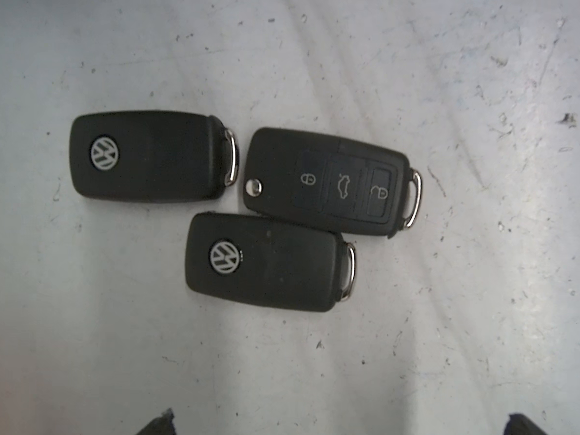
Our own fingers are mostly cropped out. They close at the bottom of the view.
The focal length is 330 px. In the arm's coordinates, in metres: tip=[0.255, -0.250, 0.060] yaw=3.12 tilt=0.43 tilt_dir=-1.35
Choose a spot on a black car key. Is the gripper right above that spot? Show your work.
Black car key: at (257, 261)
Going straight down, the gripper lands at: (341, 362)
Gap right in the image ≈ -0.031 m
Gap up in the image ≈ 0.042 m
Image right, in the arm's axes = (cos(yaw), sin(yaw)) = (cos(3.12), sin(3.12)) = (-1.000, 0.022)
Image up, in the arm's axes = (-sin(yaw), cos(yaw)) = (-0.022, -1.000)
Move = gap right × image right + gap up × image up = -0.031 × (-1.000, 0.022) + 0.042 × (-0.022, -1.000) = (0.030, -0.043) m
New position = tip + move = (0.255, -0.250) + (0.030, -0.043) = (0.285, -0.293) m
Length of the move = √(0.030² + (-0.043)²) = 0.052 m
Lined up (within 0.02 m)? 0.052 ≥ 0.02, so no
